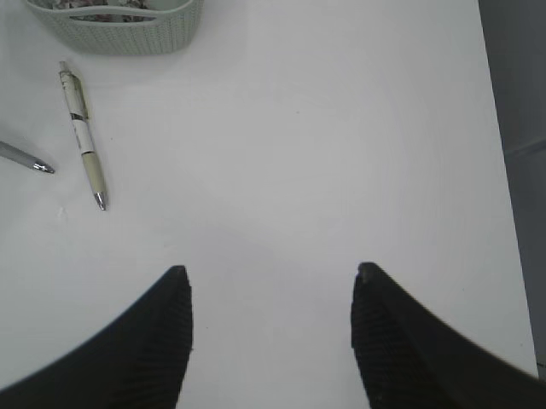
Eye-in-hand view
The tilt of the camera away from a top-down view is 11 degrees.
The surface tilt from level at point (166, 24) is 81 degrees.
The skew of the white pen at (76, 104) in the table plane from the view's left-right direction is 73 degrees.
